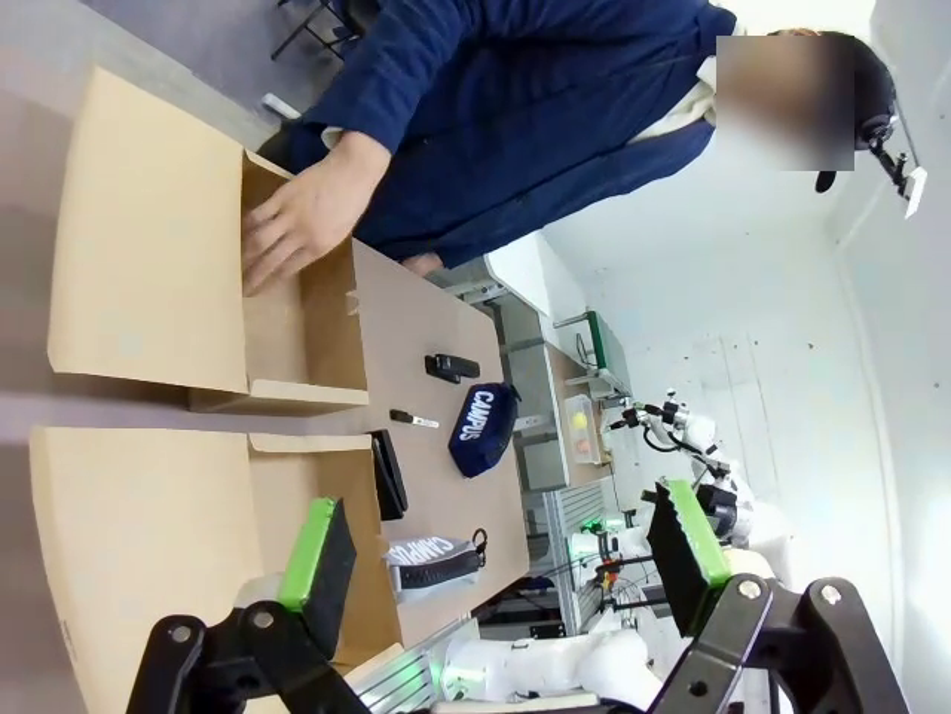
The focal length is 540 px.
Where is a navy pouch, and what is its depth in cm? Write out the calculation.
Location: (479, 432)
Endpoints: (456, 419), (510, 438)
Size in the image = sqrt((510 - 456)^2 + (438 - 419)^2) = 57 px
Physical size: about 11.2 cm
Distance = focal length * physical size / size in the image = 540 * 11.2 / 57 = 106.1 cm
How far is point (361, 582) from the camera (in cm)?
56.1
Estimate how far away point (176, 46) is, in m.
1.33
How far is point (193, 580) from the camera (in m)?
0.32
